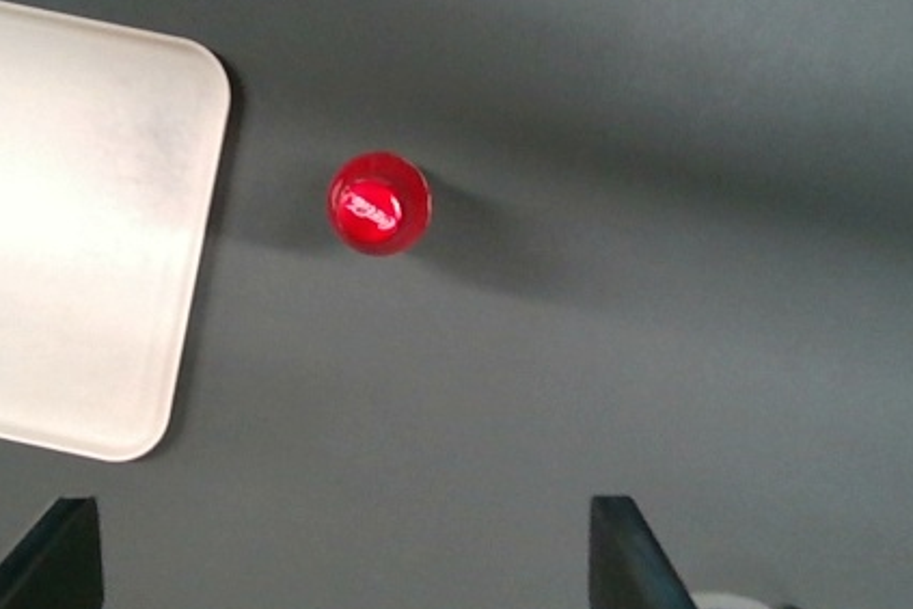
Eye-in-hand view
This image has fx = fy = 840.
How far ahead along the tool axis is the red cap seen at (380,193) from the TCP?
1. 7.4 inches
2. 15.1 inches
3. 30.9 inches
1
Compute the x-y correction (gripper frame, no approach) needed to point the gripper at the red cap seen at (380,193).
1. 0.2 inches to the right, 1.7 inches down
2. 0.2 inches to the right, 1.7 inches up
2
